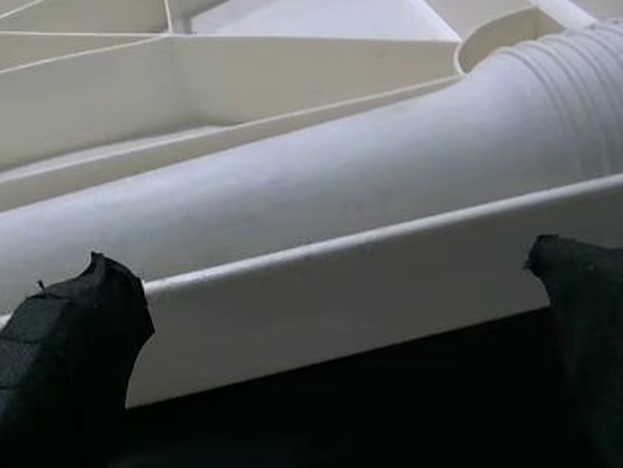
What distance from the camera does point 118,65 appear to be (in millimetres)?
193

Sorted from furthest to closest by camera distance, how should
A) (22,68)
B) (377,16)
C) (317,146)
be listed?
(377,16)
(22,68)
(317,146)

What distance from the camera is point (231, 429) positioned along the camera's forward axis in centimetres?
14.4

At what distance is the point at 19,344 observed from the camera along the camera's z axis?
0.073 m

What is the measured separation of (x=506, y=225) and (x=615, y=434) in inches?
1.65

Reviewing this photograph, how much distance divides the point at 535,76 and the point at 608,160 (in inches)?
0.89

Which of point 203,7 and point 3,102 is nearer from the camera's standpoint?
point 3,102

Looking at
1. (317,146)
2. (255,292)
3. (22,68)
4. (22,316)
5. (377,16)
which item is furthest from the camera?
(377,16)

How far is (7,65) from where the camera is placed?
22.7cm

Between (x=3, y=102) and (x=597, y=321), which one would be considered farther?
(x=3, y=102)

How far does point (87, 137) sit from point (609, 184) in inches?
6.21

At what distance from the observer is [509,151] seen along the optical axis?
125 millimetres

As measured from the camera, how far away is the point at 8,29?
9.10 inches

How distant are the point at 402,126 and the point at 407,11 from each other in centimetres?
16.0

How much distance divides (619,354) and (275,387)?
3.24 inches

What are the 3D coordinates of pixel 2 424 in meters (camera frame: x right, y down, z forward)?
(-0.030, 0.019, 0.062)

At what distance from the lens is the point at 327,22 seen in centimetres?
26.8

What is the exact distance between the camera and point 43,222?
0.132 m

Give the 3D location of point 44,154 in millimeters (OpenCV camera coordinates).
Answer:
(-88, -26, 208)

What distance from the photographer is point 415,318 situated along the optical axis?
0.127 meters

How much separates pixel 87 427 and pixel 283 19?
0.232 metres

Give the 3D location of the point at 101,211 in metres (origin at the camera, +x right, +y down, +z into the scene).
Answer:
(-0.043, -0.004, 0.130)

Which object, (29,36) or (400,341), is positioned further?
(29,36)
